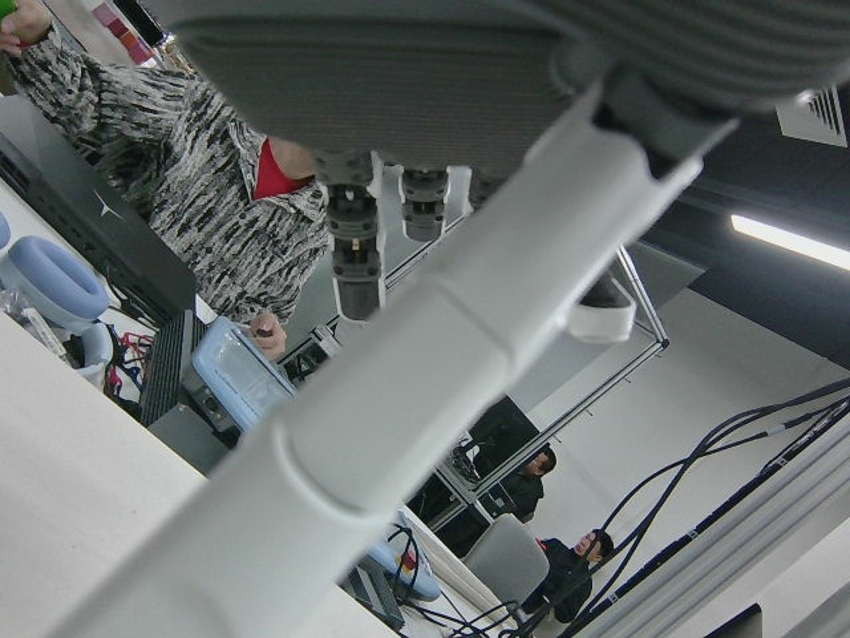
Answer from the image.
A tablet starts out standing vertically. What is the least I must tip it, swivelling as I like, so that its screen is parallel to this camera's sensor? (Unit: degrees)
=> 1
